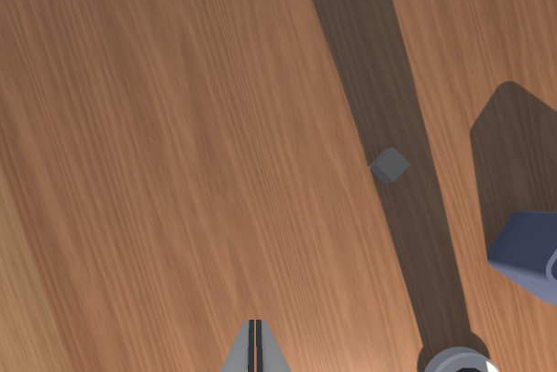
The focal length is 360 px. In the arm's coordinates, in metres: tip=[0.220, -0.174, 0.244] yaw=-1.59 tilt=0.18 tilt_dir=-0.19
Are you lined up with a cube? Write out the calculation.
Cube: pixel (389, 165)
Where the gripper would land: (247, 248)
Error right in the image ≈ 0.153 m
Error up in the image ≈ 0.092 m
Image right, in the arm's axes = (cos(yaw), sin(yaw)) = (cos(-1.59), sin(-1.59)) = (-0.019, -1.000)
Image up, in the arm's axes = (-sin(yaw), cos(yaw)) = (1.000, -0.019)
Move = error right × image right + error up × image up = 0.153 × (-0.019, -1.000) + 0.092 × (1.000, -0.019) = (0.089, -0.155) m
Goal = tip + move = (0.220, -0.174) + (0.089, -0.155) = (0.309, -0.329) m
Distance to move = √(0.089² + (-0.155)²) = 0.179 m
Lined up (within 0.02 m)? 0.179 ≥ 0.02, so no
